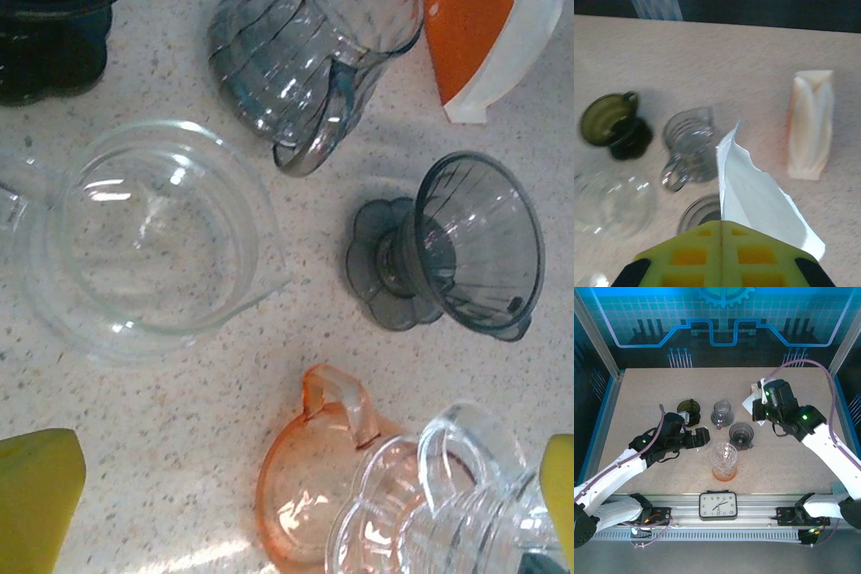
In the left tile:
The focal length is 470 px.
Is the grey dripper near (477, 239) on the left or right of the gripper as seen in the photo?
right
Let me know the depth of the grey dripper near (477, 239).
about 30.8 cm
